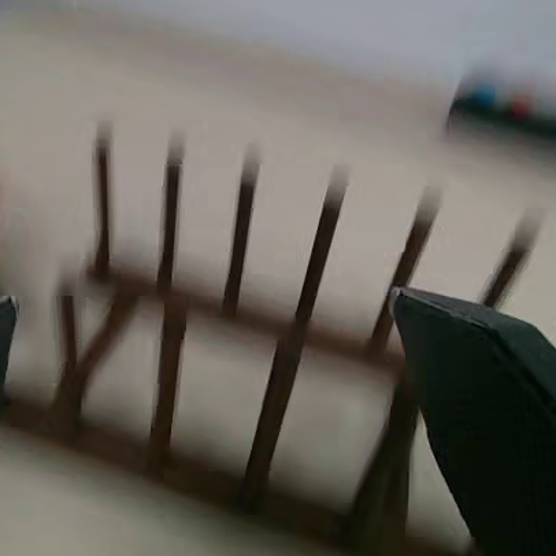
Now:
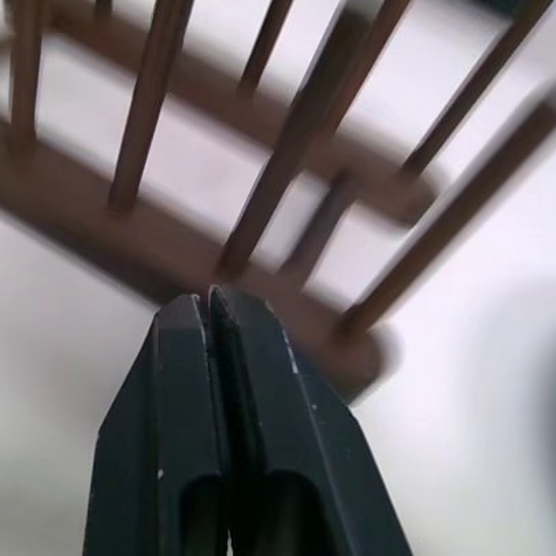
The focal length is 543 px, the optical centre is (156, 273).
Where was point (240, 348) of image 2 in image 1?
on the gripper
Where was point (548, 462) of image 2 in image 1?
out of view
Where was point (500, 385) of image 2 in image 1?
out of view
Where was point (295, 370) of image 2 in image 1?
on the gripper
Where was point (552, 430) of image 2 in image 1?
out of view
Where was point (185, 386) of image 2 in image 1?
on the gripper
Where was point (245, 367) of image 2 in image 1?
on the gripper
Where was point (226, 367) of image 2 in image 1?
on the gripper
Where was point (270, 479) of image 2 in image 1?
on the gripper
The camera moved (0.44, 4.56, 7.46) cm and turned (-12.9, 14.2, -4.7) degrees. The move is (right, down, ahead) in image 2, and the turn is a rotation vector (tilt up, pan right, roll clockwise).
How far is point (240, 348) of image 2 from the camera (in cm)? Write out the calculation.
In image 1: it moves with the camera, so can't triangulate
Estimated depth ≈ 7.2 cm
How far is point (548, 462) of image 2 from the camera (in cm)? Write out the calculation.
In image 1: out of view, so can't triangulate
Estimated depth ≈ 15.6 cm
